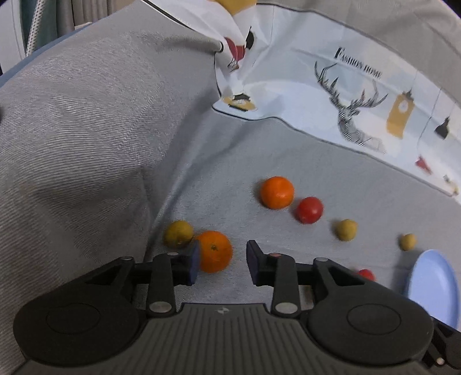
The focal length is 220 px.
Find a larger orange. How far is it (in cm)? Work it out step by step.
Pixel: (277, 190)
Endpoints: (260, 192), (294, 192)
Size in the image = 294 − 260 = 34 px
Physical size ≈ 3.9 cm
Depth = focal length × physical size ÷ size in the image = 220 × 3.9 ÷ 34 = 25.2 cm
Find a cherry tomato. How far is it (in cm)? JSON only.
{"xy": [309, 210], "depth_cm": 22.8}
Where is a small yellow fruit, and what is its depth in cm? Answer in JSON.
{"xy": [178, 234], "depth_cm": 19.5}
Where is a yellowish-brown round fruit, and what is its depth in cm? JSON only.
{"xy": [407, 242], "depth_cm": 23.4}
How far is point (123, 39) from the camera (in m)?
0.113
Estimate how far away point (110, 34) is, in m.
0.107
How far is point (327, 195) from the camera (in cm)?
27.0
